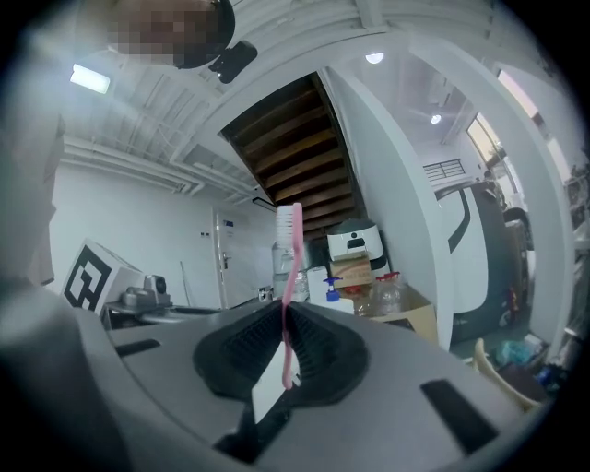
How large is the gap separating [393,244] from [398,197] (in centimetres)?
50.7

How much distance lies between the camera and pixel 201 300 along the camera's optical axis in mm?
1879

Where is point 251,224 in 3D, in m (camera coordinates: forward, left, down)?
(3.391, 1.005, -0.268)

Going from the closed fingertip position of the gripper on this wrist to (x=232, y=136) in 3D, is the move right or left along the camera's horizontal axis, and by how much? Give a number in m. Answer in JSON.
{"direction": "left", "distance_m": 0.713}

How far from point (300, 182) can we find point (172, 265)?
2.251 metres

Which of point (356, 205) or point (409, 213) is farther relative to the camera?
point (356, 205)

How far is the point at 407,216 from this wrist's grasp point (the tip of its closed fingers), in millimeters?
853

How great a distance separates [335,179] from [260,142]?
3.531 feet

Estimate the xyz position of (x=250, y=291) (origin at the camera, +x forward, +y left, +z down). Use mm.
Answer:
(2827, 891, 1225)

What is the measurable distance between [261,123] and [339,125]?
38.34 inches

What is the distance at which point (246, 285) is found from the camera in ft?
9.163

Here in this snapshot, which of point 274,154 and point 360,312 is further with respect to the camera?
point 274,154

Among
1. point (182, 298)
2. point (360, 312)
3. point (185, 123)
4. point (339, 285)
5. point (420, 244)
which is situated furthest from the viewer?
point (182, 298)

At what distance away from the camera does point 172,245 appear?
1720 mm

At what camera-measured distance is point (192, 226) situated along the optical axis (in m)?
2.076

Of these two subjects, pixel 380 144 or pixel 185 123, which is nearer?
pixel 380 144

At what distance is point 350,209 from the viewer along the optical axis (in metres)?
2.217

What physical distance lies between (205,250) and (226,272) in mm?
577

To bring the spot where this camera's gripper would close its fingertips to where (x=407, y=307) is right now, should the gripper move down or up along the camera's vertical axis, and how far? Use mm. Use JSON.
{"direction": "down", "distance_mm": 406}

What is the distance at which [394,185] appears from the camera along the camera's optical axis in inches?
28.33

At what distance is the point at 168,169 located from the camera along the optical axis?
1.459 meters

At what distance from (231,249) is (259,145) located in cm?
201.4

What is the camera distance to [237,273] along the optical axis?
2673 millimetres

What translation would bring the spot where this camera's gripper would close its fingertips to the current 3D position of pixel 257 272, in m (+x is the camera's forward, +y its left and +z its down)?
(3.063, 0.790, 0.825)

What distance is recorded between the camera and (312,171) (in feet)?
5.883

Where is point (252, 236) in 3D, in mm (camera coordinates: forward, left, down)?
(3322, 960, 31)

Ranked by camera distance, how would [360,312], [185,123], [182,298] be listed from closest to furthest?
[360,312] < [185,123] < [182,298]
